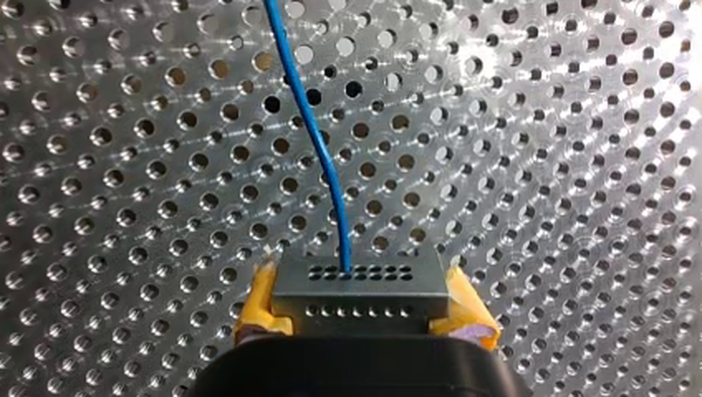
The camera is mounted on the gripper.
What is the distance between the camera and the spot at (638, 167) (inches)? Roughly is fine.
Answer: 11 in.
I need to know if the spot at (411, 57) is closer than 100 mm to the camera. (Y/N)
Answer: N.
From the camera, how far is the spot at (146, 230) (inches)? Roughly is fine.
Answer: 10 in.
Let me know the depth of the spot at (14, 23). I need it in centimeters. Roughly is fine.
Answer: 22 cm.
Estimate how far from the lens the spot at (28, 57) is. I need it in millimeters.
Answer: 224 mm.
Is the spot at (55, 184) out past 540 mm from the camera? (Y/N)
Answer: N.
